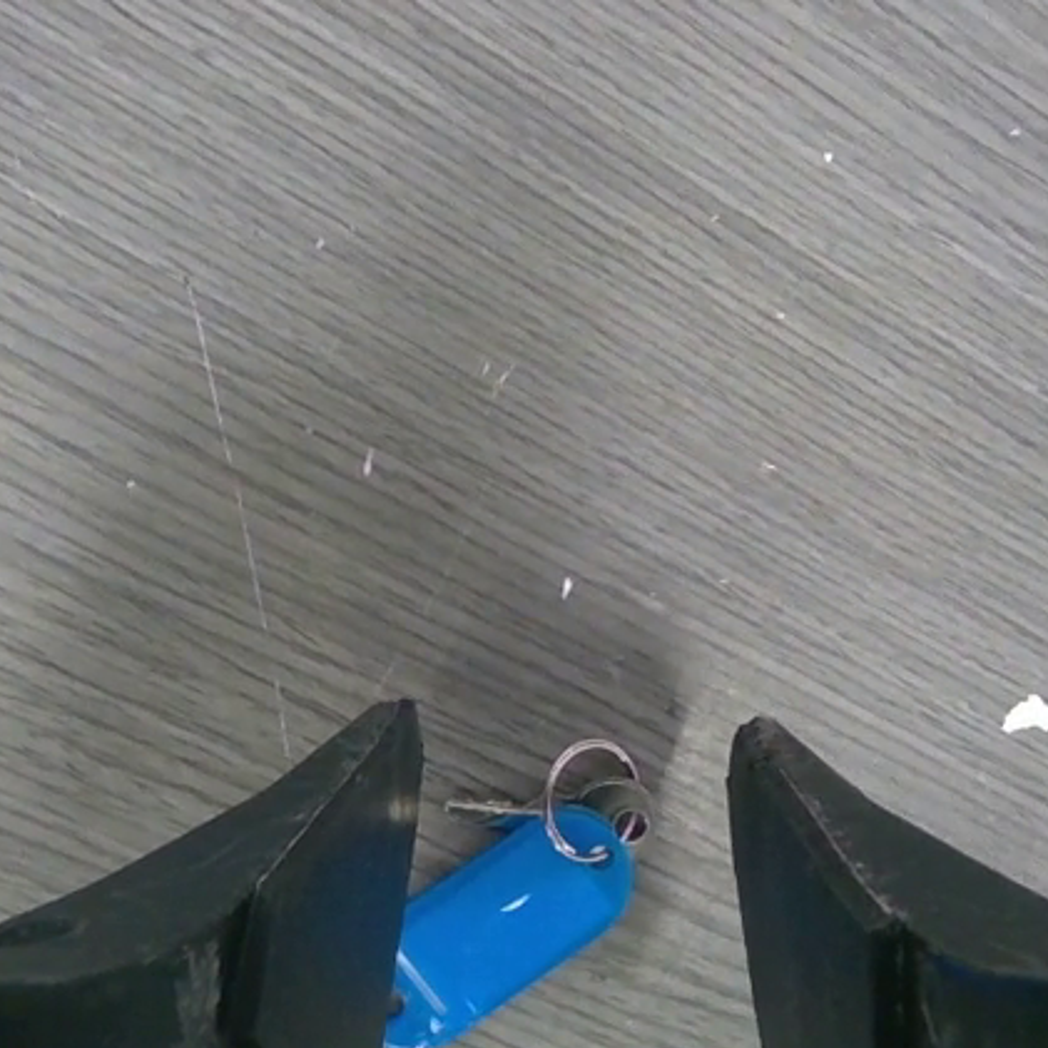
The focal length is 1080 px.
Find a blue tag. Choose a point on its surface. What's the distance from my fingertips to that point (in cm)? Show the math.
Where the fingertips would meet: pixel (570, 741), depth ≈ 14.9 cm
Blue tag: pixel (514, 914), depth ≈ 15.9 cm
Ahead = object depth − fingertip depth = 15.9 − 14.9 = 1.0 cm
Right of the fingertips ≈ -0.9 cm
Down from the fingertips ≈ 2.7 cm
Straight-line distance = √(ahead² + right² + down²) = √(1.0² + (-0.9)² + 2.7²) = 3.0 cm
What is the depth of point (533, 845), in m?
0.16
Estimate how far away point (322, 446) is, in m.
0.16
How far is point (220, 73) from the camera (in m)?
0.15
